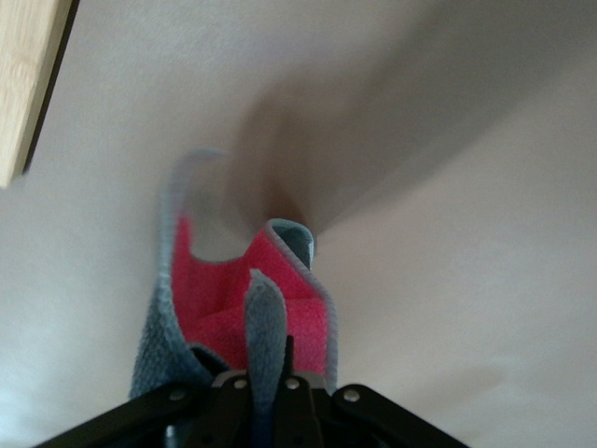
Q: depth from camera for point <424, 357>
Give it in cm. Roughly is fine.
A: 40 cm from the camera.
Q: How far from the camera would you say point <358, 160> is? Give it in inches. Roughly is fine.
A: Around 10 in.
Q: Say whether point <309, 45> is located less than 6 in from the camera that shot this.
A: no
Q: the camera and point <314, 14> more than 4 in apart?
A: yes
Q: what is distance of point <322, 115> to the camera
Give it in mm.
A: Point <322, 115> sits about 240 mm away.
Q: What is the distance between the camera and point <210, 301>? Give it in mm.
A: Somewhere near 264 mm.
